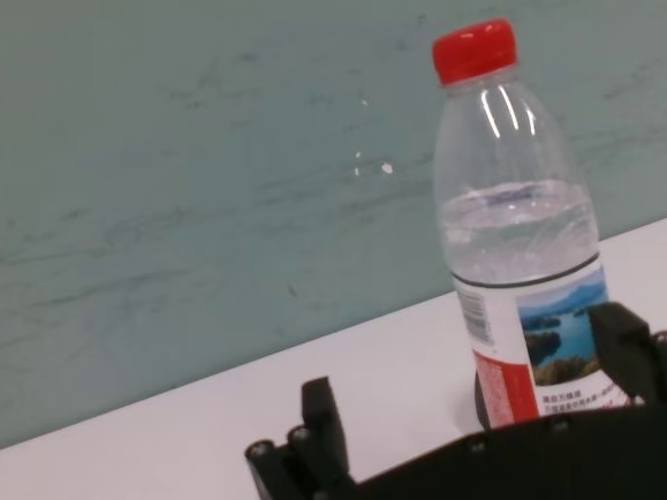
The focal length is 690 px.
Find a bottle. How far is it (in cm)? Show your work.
Position in the image: (514, 206)
Opposite edges: (441, 235), (591, 205)
Apparent size = sqrt((591 - 441)^2 + (235 - 205)^2) = 153 px
True size: about 6.2 cm
Depth = focal length * true size / apparent size = 690 * 6.2 / 153 = 28.0 cm
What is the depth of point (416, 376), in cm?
48.9
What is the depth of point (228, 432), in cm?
48.3
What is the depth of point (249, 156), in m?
0.552
